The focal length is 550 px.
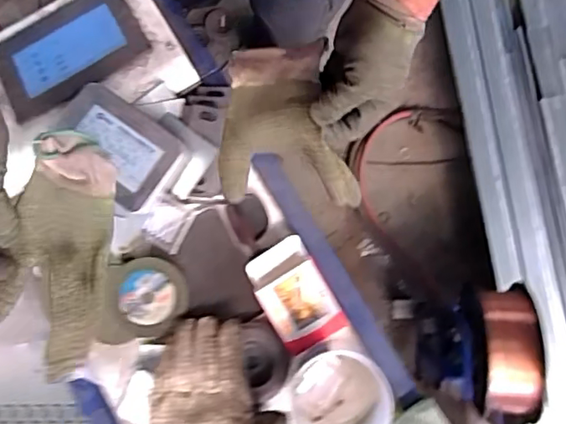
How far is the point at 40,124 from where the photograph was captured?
76.9 cm

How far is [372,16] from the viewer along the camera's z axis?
48.5 cm

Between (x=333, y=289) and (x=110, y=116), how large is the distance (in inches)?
14.50

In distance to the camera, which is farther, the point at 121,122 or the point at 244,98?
the point at 121,122

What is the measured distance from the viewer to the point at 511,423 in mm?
1280

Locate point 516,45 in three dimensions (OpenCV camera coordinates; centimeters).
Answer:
(59.9, -42.9, 137.1)

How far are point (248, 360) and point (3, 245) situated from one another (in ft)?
1.177

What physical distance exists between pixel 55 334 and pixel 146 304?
25.8cm

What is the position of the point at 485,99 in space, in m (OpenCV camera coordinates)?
(0.496, -0.280, 1.330)

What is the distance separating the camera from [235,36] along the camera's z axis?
1.475 meters

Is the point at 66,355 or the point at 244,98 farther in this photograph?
the point at 244,98

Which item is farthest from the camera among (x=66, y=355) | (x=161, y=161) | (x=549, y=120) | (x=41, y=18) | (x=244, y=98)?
(x=549, y=120)

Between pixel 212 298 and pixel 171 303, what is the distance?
0.054 meters

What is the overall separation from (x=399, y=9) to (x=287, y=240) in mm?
363

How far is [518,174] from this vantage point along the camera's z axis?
133.2 cm

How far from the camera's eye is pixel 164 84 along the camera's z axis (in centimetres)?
74.2

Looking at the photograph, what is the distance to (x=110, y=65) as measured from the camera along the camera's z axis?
29.41 inches

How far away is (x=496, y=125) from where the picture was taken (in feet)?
4.370

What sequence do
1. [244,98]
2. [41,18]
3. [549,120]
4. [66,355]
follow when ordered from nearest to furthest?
1. [66,355]
2. [244,98]
3. [41,18]
4. [549,120]

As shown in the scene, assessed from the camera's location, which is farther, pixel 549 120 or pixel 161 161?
pixel 549 120

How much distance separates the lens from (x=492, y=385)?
1095mm

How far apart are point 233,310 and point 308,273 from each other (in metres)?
0.115

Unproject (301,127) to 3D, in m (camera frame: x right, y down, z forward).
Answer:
(0.019, -0.085, 0.541)
